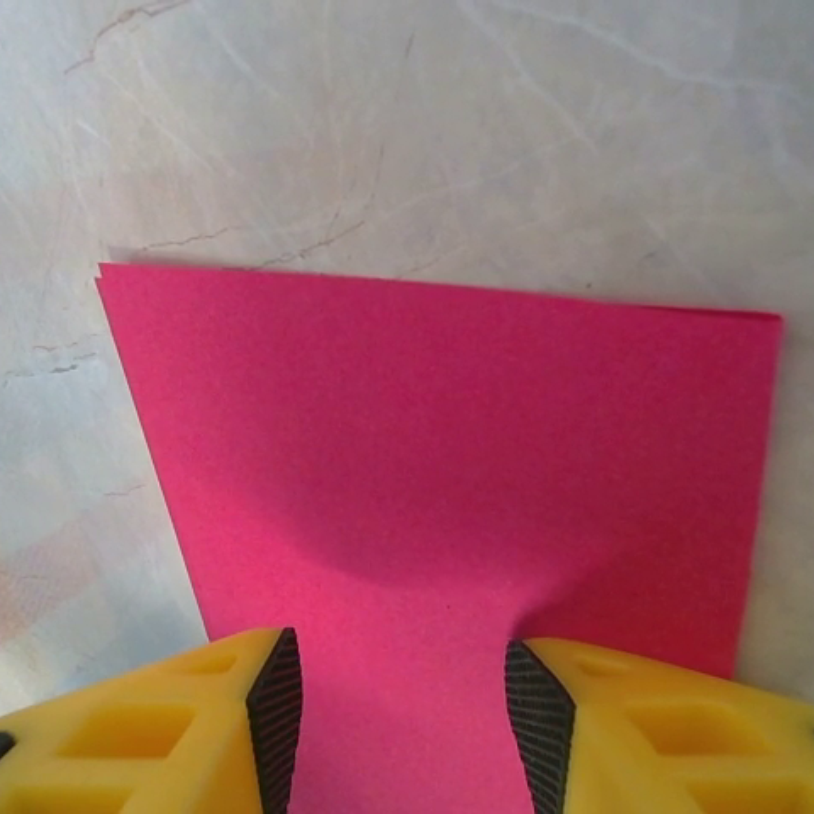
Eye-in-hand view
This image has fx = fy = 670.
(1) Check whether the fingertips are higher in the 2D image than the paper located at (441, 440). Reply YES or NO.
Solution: NO
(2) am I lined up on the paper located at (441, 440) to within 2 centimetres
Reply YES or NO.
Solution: NO
